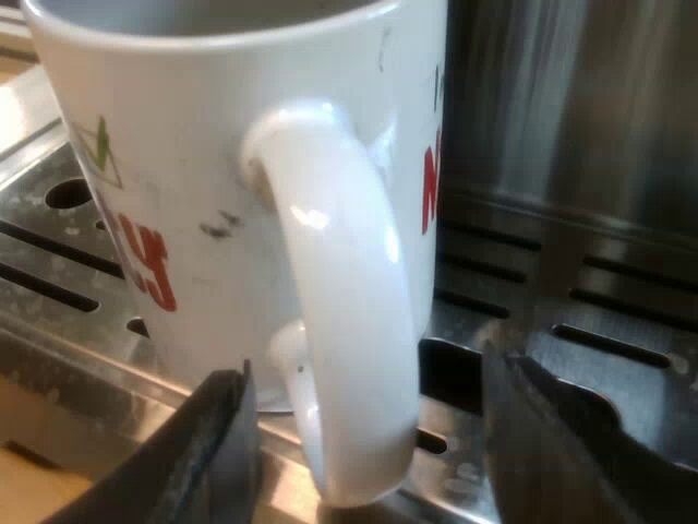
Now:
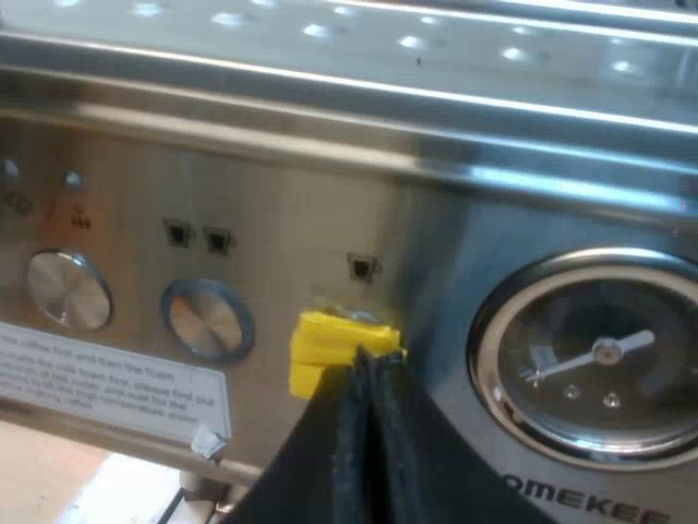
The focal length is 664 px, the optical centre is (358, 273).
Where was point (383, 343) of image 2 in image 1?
out of view
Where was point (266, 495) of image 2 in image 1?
on the gripper
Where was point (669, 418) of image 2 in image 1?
out of view
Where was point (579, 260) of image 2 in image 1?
out of view
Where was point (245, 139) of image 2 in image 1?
out of view
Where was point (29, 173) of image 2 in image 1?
out of view
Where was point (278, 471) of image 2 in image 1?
on the gripper
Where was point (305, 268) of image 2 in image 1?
out of view
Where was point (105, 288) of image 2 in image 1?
out of view
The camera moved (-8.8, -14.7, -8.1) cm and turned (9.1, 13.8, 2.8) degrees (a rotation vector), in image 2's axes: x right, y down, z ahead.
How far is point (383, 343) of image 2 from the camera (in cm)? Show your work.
In image 1: out of view, so can't triangulate
Depth ~ 11.5 cm
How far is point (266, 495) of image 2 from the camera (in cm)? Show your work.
In image 1: it moves with the camera, so can't triangulate
Depth ~ 7.1 cm
